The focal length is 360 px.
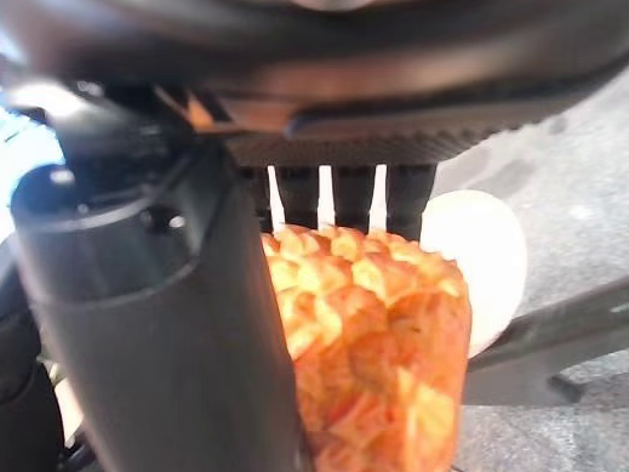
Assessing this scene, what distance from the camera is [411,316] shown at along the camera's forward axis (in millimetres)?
102

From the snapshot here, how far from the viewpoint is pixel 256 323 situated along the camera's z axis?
61 mm

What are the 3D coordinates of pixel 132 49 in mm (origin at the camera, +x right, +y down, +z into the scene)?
(-22, -22, 45)

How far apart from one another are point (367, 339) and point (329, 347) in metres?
0.011

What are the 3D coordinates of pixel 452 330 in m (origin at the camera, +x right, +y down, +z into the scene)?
(0.041, 0.028, 0.106)

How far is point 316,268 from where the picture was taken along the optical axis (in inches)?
4.40

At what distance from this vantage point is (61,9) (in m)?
0.042

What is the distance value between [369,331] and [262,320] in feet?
0.140

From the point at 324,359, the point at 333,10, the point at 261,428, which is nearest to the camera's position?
the point at 333,10

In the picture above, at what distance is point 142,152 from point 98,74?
0.033ft

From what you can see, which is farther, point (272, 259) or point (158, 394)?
point (272, 259)

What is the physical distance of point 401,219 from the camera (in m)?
0.143

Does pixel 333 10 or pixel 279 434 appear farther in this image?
pixel 279 434

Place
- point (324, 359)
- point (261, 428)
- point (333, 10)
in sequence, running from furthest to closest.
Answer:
point (324, 359), point (261, 428), point (333, 10)

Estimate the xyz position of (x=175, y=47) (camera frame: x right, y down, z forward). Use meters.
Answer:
(-0.017, -0.022, 0.045)

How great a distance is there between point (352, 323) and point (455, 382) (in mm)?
37

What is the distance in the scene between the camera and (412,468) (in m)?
0.089

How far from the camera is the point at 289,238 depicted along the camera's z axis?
0.127 metres

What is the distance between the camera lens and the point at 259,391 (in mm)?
62

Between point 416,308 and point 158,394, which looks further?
point 416,308

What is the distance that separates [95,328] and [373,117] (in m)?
0.050

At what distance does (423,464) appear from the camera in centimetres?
9.0
